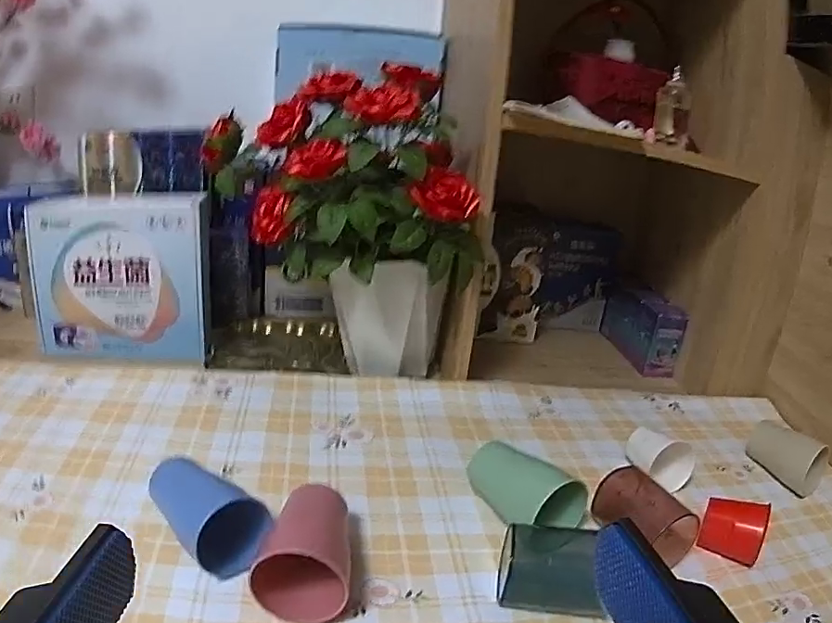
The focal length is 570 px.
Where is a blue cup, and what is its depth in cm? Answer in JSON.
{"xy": [191, 496], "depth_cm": 41.6}
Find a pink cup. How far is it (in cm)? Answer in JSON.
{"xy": [300, 576], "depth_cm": 42.1}
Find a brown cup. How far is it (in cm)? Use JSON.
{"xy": [624, 496], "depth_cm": 46.2}
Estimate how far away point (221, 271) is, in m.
0.89
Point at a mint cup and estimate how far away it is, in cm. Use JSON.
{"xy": [516, 483], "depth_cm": 47.5}
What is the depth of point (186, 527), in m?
0.40
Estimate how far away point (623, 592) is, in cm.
9.5
